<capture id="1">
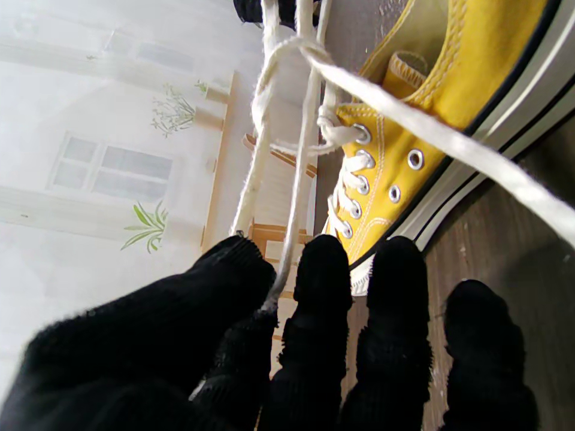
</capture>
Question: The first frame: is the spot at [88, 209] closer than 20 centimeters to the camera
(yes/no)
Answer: No.

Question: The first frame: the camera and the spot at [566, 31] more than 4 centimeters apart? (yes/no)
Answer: Yes.

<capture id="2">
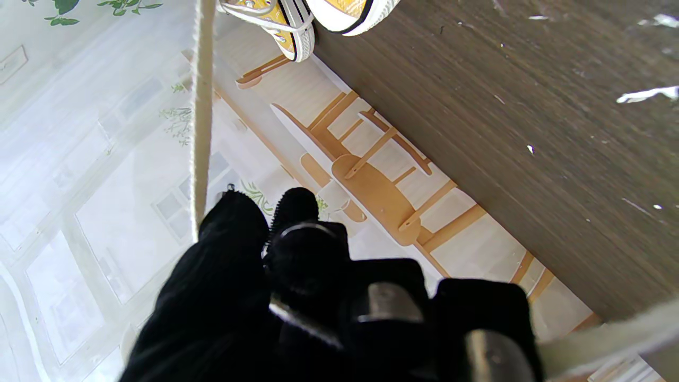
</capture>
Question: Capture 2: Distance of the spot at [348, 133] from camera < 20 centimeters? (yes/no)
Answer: No.

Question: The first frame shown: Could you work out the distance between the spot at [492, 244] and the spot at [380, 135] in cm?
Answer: 6.8 centimeters.

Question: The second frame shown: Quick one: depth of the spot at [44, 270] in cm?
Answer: 51.8 centimeters.

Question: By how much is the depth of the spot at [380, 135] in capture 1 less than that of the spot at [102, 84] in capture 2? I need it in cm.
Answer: 41.1 centimeters.

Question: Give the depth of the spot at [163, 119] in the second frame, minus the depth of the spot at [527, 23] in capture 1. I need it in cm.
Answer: 42.6 centimeters.

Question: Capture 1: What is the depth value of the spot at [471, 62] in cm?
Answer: 9.9 centimeters.

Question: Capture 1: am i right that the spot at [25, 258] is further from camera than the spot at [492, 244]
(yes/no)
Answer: Yes.

